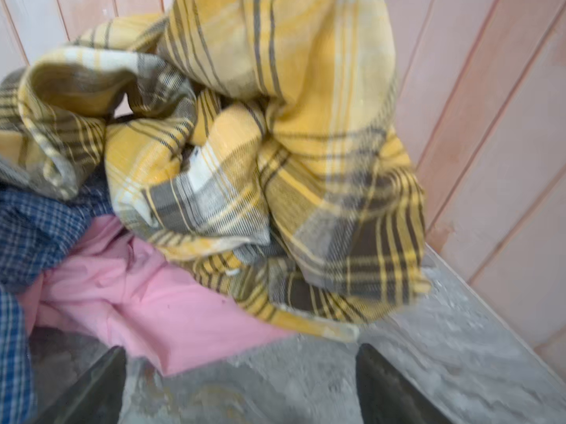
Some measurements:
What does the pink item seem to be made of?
Soft fabric
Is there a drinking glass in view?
No, there isn't.
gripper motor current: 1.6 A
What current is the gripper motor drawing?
1.6 A
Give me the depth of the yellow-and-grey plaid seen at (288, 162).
About 6.8 in.
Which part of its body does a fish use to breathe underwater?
A fish breathes underwater using its gills.
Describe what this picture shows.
A yellow, grey and white plaid cloth is bunched up above a grey surface, with pink and blue checked fabric beside it and pale pink panelling behind.
